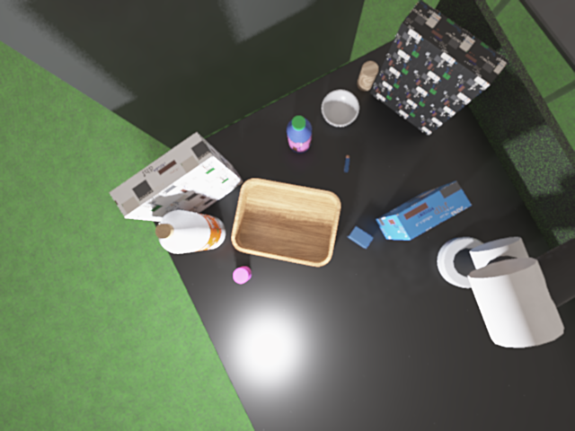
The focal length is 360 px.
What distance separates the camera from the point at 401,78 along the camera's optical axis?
80.3cm

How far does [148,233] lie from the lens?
5.477ft

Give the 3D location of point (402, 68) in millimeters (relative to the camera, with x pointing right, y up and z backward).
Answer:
(245, 314, -767)

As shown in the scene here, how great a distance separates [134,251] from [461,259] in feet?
4.565

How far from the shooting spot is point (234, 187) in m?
0.961

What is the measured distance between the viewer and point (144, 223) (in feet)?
5.489

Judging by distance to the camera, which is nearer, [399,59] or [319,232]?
[399,59]

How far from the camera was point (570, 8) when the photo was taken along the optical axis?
3.833 ft

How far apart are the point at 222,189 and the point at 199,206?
7.2 centimetres

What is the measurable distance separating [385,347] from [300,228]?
1.238ft

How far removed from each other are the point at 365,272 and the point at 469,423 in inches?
17.96

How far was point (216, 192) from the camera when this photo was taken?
0.892m

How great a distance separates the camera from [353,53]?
1.666m

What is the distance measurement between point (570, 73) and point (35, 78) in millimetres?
2495

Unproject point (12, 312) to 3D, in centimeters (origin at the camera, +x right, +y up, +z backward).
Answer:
(-129.2, -45.3, -168.2)

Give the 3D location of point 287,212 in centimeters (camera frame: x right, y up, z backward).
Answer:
(-0.1, 0.8, -95.7)

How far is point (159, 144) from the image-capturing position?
1690mm

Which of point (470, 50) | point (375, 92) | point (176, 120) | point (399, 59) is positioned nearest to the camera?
point (470, 50)

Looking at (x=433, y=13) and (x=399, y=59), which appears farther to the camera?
(x=399, y=59)

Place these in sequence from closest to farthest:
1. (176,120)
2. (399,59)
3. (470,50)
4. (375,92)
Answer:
(470,50)
(399,59)
(375,92)
(176,120)

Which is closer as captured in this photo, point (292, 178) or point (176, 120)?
point (292, 178)

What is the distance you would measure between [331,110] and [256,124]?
20.5 centimetres

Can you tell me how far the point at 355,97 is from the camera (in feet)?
3.068
